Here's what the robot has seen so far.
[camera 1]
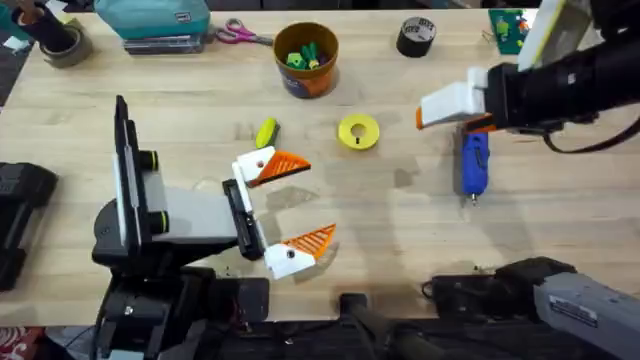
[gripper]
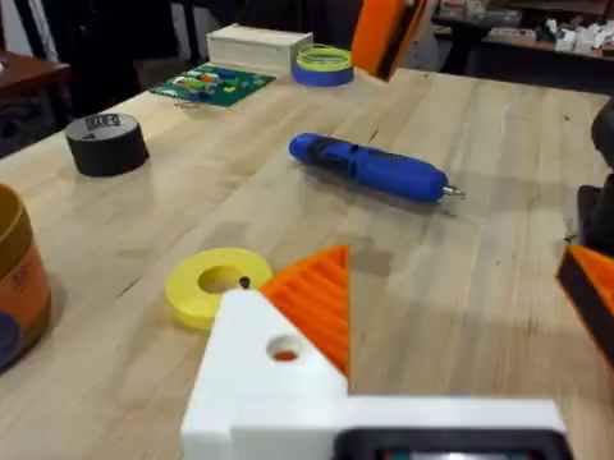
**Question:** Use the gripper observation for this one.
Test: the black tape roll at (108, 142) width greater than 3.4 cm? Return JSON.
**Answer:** {"value": true}

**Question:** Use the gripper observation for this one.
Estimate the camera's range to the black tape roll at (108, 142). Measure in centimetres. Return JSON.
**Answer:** {"value_cm": 55.6}

